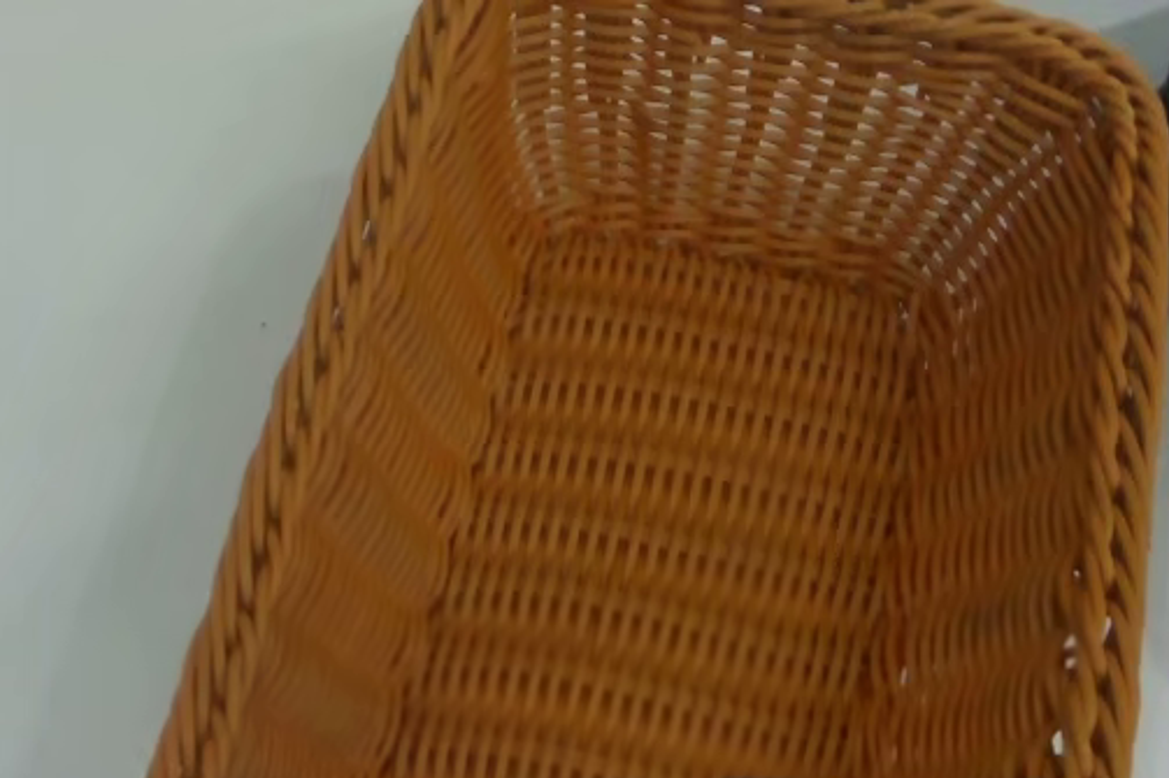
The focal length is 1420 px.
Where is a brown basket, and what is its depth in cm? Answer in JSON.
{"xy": [693, 558], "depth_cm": 45.7}
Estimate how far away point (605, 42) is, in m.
0.457
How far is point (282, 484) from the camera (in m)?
0.368
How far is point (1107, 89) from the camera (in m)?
0.405
